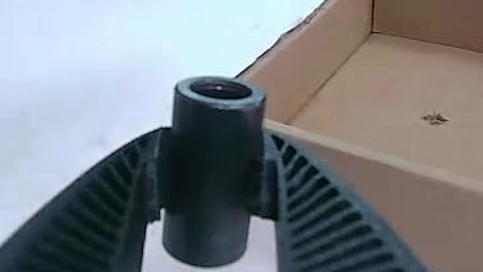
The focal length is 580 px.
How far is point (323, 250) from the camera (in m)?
0.091
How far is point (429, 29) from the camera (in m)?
0.315
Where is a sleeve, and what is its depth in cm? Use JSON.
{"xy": [214, 121], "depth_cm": 11.0}
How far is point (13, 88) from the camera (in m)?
0.343
